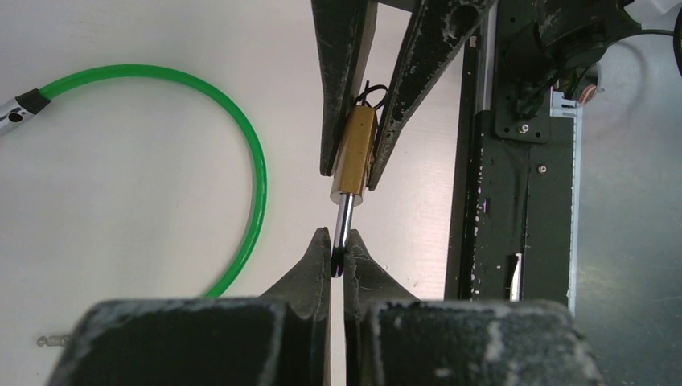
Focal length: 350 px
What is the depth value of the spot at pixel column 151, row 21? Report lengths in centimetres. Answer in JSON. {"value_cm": 38.5}
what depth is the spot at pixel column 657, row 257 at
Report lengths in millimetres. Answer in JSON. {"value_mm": 419}
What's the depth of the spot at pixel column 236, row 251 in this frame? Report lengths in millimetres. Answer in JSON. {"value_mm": 371}
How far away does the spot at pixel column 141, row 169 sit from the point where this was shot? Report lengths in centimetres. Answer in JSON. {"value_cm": 36.9}
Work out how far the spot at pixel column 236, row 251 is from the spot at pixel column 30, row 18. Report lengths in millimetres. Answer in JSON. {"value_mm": 336}
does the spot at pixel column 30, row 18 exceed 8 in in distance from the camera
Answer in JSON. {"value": true}
